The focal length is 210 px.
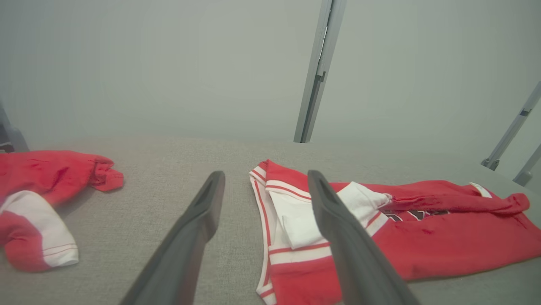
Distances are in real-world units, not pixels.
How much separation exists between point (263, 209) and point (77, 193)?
21.5 cm

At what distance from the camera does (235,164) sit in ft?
1.150

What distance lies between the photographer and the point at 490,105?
0.812 m

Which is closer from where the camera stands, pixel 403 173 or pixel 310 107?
pixel 403 173

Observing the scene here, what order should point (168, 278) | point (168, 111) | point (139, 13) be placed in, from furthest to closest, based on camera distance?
point (168, 111)
point (139, 13)
point (168, 278)

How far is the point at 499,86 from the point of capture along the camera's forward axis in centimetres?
77.1

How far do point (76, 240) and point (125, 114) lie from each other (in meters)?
0.588

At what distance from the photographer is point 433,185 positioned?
315 mm

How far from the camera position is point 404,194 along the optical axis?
0.896 ft

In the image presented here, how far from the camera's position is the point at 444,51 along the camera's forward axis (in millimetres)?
688

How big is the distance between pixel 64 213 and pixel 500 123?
4.647ft

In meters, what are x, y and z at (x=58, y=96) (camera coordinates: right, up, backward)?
(-0.644, 0.199, -0.603)

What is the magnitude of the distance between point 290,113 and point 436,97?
1.862 feet

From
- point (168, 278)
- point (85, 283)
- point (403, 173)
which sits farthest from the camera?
point (403, 173)

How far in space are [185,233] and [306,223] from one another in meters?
0.161

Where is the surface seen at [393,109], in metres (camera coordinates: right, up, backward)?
(0.468, 0.199, -0.783)

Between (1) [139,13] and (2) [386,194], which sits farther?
(1) [139,13]

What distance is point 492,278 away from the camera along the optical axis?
0.733 ft

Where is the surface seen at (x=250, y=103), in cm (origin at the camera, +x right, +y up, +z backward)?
(-6.8, 19.6, -70.4)

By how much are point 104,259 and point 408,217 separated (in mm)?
340

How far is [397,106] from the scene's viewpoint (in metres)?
0.777

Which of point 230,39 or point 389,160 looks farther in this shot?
point 230,39

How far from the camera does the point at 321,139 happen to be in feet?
2.686
